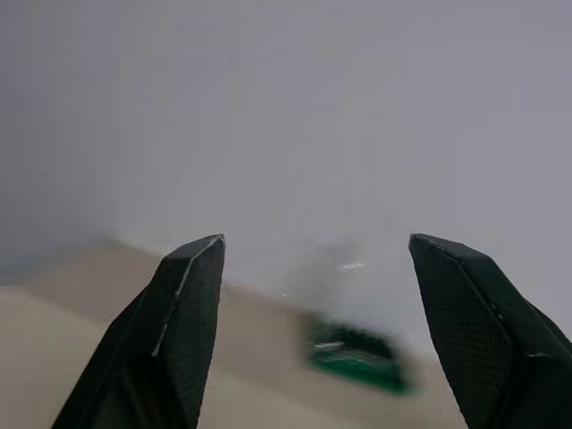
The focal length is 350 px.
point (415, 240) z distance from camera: 9.8 centimetres
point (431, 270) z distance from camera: 8.9 centimetres
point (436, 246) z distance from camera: 8.6 centimetres
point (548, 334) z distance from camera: 5.9 centimetres
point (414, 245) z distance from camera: 9.9 centimetres
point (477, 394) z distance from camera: 6.7 centimetres
